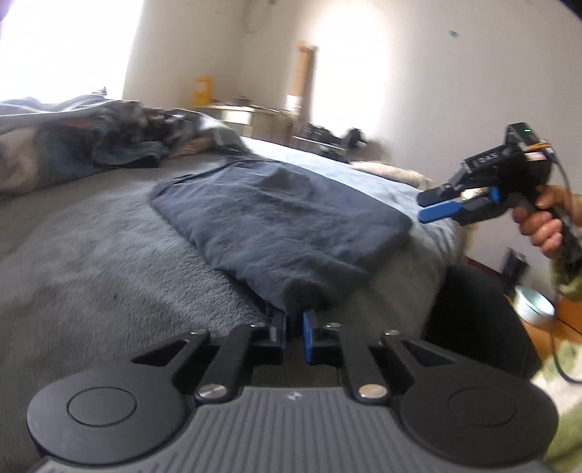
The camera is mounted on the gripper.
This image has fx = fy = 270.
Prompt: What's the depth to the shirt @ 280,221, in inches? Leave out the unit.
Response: 10.2

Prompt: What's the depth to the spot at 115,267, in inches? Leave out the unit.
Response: 7.3

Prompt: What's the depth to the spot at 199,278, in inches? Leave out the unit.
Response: 7.8

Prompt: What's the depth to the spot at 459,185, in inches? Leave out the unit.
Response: 9.1

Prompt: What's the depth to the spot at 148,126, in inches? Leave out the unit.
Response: 22.9

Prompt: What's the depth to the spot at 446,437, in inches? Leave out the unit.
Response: 1.6

